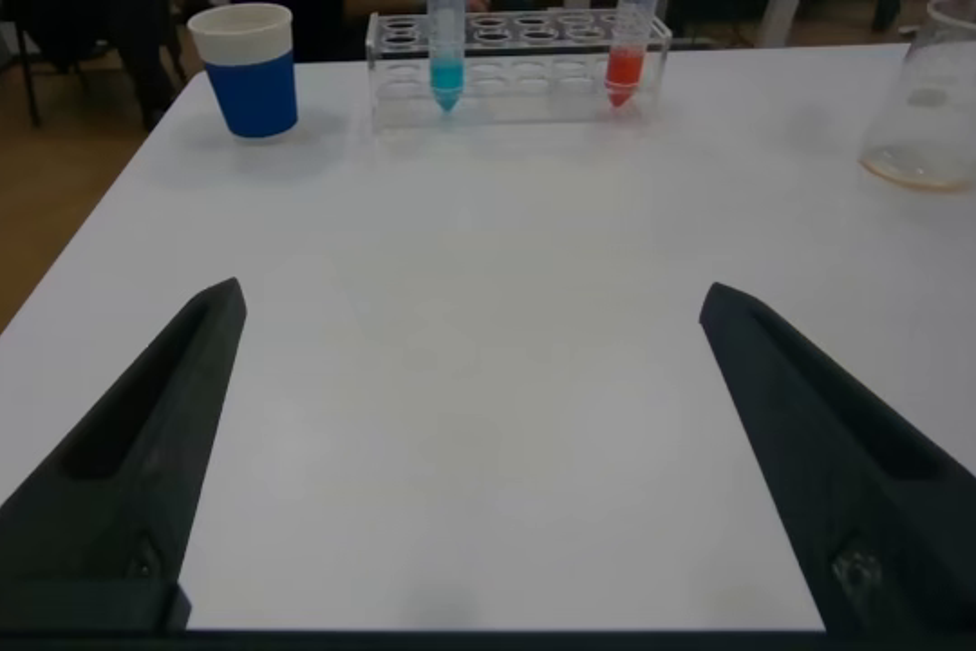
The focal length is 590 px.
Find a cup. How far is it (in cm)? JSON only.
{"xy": [243, 33], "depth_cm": 41.4}
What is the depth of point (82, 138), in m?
2.150
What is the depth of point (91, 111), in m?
2.328
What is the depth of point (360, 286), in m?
0.347
